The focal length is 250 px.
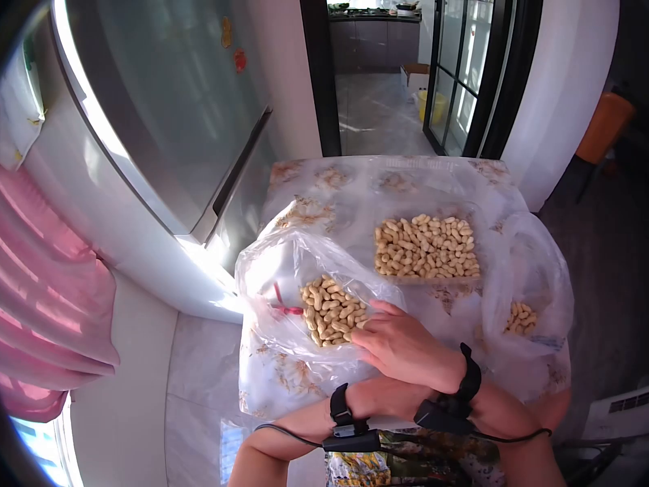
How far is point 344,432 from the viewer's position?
24.0 cm

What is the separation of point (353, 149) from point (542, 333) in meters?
1.501

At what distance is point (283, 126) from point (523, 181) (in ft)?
3.541

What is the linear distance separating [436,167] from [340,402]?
0.542 m

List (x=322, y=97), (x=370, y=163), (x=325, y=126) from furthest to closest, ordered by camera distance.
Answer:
(x=325, y=126)
(x=322, y=97)
(x=370, y=163)

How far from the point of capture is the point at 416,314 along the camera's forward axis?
0.389 meters

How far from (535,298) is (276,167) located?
0.685 meters

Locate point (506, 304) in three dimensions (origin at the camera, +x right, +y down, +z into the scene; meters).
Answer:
(0.261, 0.091, 0.280)

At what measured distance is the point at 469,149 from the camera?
995 mm

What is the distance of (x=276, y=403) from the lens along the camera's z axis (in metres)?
0.335

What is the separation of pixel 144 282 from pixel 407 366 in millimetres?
1068

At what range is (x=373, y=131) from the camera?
5.350 ft

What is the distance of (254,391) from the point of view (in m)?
0.346

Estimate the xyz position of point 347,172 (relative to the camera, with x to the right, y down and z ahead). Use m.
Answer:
(0.054, -0.169, 0.578)

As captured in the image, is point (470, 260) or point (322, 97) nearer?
point (470, 260)

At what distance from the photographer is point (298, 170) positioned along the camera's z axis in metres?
0.609

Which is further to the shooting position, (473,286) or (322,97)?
(322,97)

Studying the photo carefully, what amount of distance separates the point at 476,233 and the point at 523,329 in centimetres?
20.9

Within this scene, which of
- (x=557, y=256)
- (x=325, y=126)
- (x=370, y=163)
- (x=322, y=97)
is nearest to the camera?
(x=557, y=256)

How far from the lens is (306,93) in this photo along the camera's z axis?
73.6 cm

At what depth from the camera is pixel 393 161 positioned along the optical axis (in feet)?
1.881

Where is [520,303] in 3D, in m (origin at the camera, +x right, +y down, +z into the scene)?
(0.355, 0.113, 0.342)
